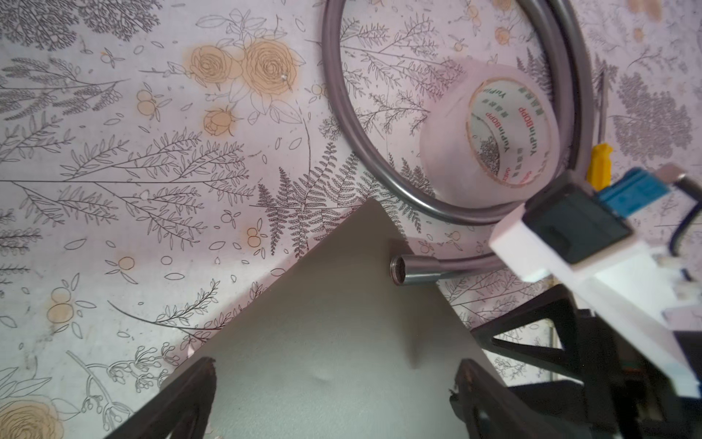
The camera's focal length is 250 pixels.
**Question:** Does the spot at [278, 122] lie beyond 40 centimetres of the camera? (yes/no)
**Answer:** no

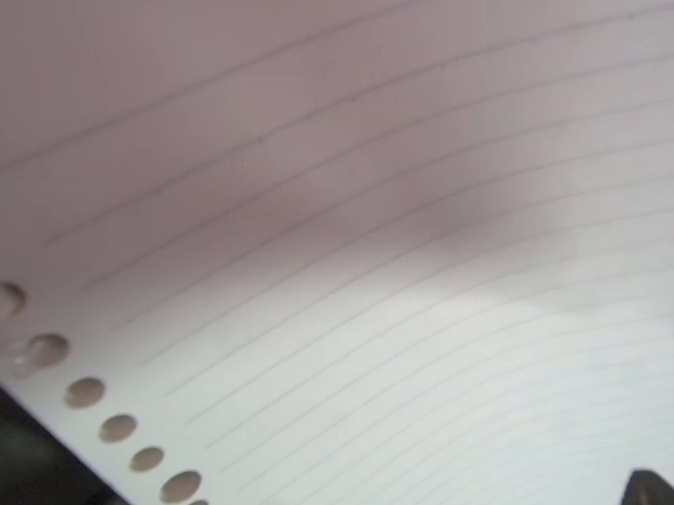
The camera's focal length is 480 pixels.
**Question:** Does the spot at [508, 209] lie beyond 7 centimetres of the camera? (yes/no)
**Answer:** yes

